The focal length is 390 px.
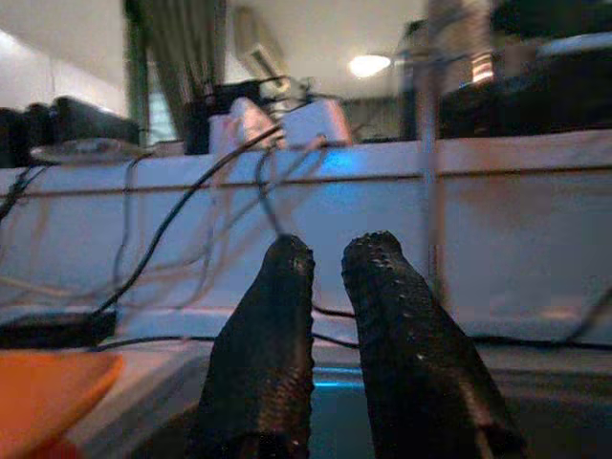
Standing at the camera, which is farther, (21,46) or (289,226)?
(21,46)

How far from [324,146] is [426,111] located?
0.376ft

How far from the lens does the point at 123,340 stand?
47.7 centimetres

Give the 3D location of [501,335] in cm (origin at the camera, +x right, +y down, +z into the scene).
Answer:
(22.0, 12.4, 42.4)

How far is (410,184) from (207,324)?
12.09 inches

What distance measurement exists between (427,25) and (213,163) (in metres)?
0.273

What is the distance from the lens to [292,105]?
0.486 m

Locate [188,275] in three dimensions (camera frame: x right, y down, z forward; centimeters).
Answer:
(-15.3, 6.8, 50.4)

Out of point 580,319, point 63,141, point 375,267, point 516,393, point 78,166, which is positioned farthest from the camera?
point 63,141

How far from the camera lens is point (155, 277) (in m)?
0.511

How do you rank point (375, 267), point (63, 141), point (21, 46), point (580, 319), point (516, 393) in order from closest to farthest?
point (375, 267) < point (516, 393) < point (580, 319) < point (63, 141) < point (21, 46)

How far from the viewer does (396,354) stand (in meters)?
0.064

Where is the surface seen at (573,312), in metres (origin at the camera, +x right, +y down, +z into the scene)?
(0.293, 0.096, 0.413)

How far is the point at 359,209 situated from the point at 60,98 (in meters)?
0.483

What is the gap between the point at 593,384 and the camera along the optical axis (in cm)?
34.1

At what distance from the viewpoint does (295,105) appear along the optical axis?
472 millimetres

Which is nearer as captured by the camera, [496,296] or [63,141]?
[496,296]

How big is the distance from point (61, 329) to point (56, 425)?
34.4 cm

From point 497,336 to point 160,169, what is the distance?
0.445 m

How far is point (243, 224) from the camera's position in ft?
1.574

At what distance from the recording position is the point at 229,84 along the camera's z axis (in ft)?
1.722

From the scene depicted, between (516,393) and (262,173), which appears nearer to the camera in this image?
(516,393)

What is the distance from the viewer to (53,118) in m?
0.584
